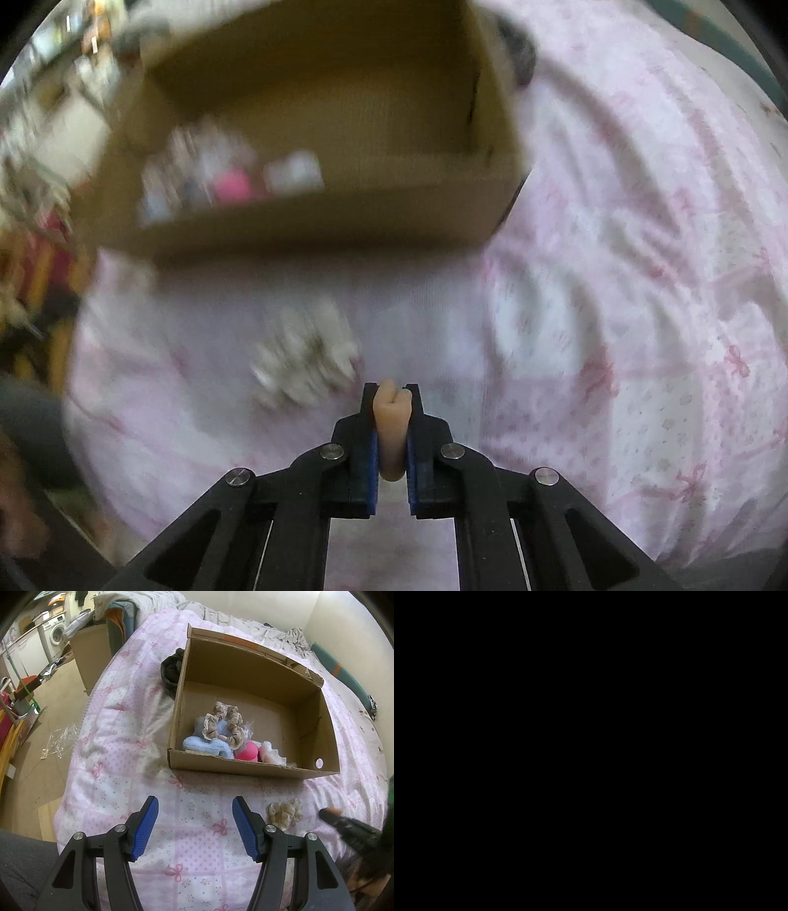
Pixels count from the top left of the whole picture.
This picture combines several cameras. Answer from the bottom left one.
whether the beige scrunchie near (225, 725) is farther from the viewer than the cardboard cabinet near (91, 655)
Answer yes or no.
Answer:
No.
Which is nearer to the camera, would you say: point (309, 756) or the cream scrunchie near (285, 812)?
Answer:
The cream scrunchie near (285, 812).
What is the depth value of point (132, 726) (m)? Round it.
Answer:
0.24 metres.
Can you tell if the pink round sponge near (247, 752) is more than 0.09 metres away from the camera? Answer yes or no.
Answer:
Yes.
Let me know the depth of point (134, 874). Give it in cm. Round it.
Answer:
13 centimetres.
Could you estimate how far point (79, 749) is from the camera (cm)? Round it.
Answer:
23 centimetres.
